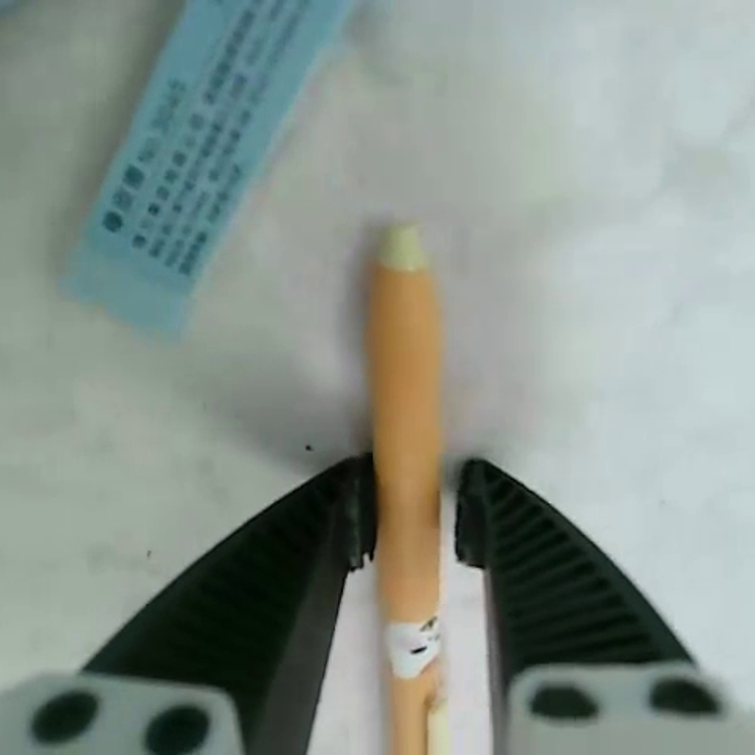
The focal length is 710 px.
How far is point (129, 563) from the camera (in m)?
0.141
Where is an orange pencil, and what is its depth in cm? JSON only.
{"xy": [406, 362], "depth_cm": 11.7}
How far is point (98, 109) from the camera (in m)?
0.103
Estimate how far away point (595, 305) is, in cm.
11.2
